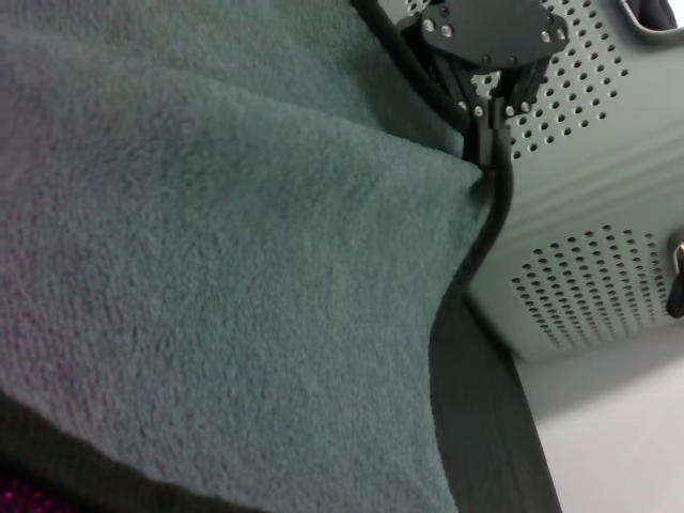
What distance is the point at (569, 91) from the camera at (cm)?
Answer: 37.4cm
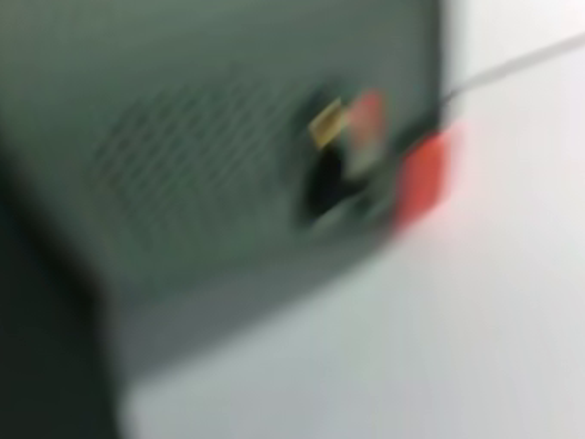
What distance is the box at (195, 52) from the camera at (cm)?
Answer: 40.6cm
